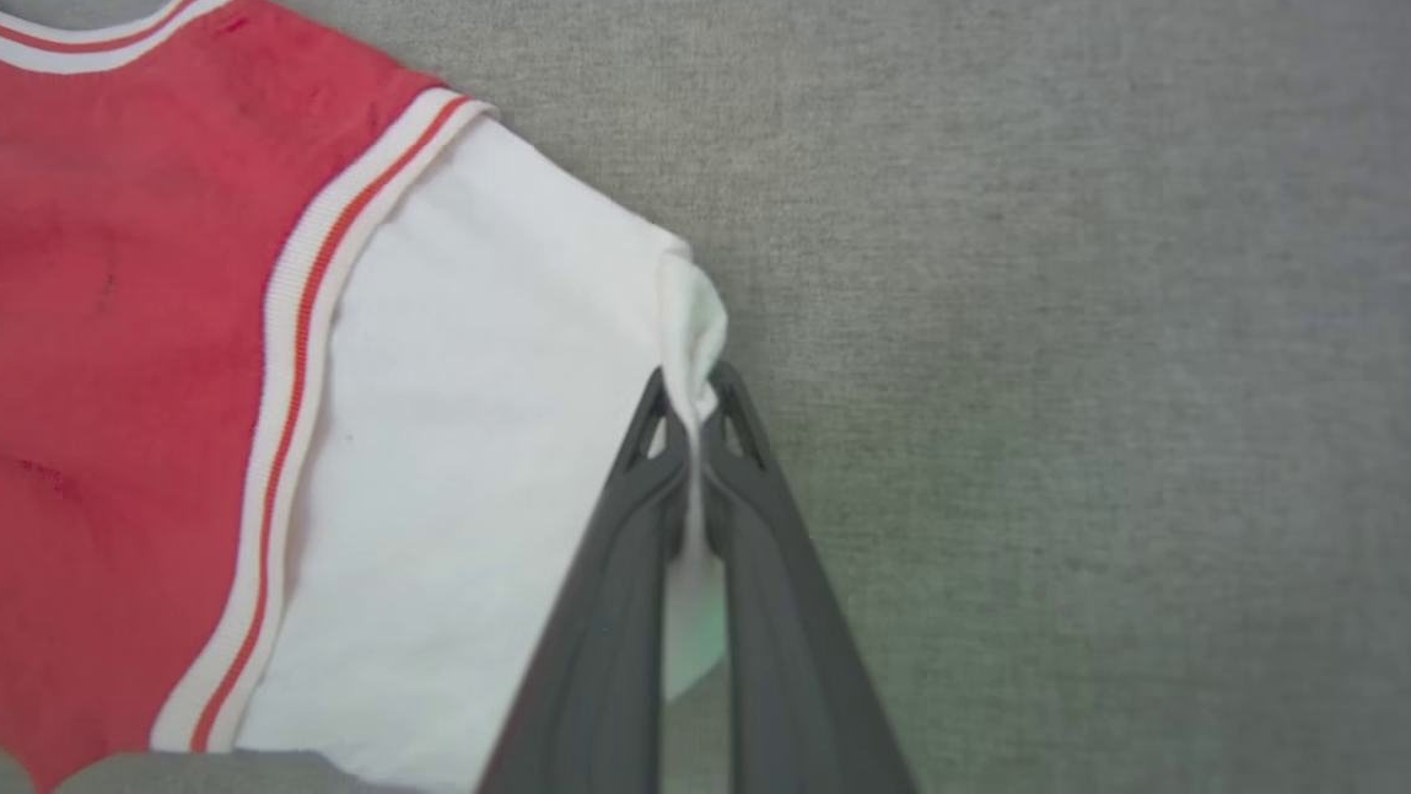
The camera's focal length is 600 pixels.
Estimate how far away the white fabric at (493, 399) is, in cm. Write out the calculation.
Actual size: about 14.1 cm
Edges: (272, 749), (616, 206)
Apparent size = sqrt((616 - 272)^2 + (749 - 206)^2) = 643 px
Depth = focal length * actual size / apparent size = 600 * 14.1 / 643 = 13.2 cm
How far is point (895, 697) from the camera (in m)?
0.12
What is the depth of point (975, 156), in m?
0.13
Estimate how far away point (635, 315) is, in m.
0.12
